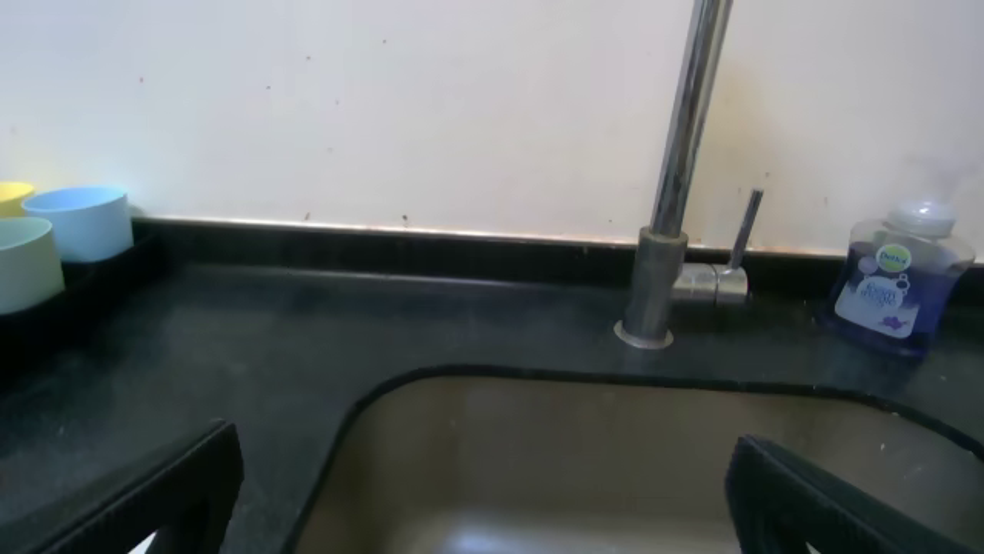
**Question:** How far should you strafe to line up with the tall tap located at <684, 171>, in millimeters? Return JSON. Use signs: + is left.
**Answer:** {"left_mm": -118}

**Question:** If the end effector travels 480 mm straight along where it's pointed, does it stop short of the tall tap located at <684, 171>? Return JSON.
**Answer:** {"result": false}

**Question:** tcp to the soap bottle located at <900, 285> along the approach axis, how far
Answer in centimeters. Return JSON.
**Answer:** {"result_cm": 27.3}

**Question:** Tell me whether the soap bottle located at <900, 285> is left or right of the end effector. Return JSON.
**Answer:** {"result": "right"}

